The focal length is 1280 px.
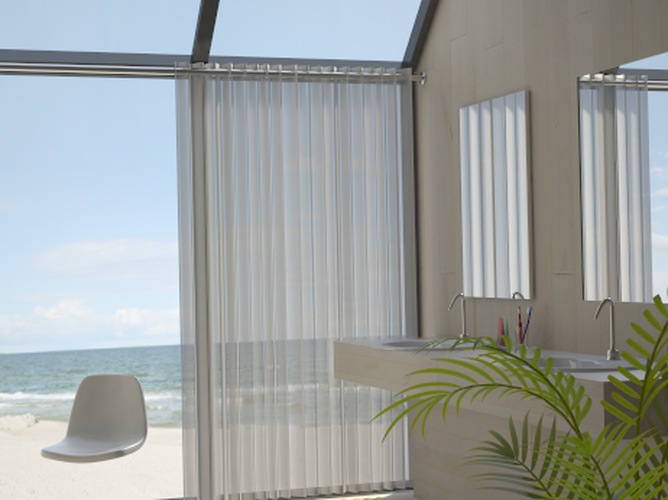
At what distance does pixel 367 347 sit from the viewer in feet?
18.6

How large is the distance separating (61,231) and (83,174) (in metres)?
0.78

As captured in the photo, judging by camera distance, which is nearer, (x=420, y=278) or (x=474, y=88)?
(x=474, y=88)

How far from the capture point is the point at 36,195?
15856 mm

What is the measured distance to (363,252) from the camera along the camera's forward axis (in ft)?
20.5

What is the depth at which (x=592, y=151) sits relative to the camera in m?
4.90

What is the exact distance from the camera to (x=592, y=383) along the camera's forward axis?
12.8 ft

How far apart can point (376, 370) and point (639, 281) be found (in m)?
1.40

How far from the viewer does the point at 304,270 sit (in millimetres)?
6166

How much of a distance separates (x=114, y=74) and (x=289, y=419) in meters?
1.84

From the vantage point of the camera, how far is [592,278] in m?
4.91

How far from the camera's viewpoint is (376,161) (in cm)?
633

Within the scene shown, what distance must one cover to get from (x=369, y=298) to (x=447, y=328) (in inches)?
16.5

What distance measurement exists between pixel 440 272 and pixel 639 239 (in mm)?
1727

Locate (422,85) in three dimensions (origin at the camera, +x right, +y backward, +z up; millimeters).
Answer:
(442, -6382, 817)

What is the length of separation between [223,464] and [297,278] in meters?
0.95

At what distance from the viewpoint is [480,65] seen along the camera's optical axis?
5.77 metres

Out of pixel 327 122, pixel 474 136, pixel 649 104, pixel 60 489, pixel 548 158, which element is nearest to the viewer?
pixel 649 104

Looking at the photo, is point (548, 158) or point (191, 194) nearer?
point (548, 158)

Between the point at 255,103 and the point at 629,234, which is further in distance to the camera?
the point at 255,103

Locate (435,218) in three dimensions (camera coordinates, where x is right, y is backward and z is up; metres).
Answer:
(0.50, -6.26, 0.15)

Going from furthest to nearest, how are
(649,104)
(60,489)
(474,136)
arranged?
(60,489) → (474,136) → (649,104)

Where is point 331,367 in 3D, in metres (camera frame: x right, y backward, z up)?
(-0.01, -6.22, -0.57)
